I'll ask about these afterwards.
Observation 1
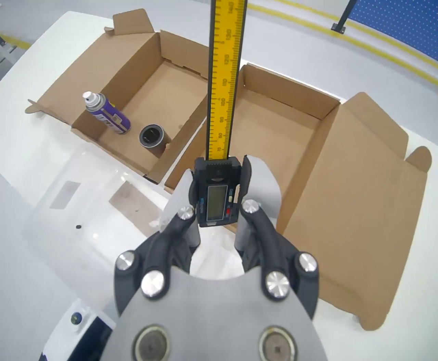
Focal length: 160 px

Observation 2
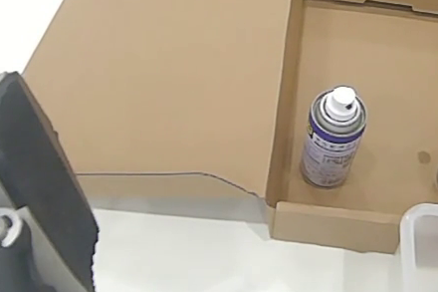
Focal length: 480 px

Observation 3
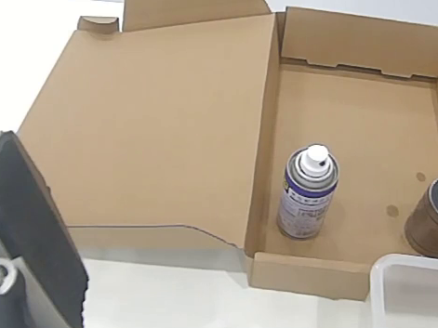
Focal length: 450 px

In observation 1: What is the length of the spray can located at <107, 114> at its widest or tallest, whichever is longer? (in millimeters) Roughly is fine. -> 113
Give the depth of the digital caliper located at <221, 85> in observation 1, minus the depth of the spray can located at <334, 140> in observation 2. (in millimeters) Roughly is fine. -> -271
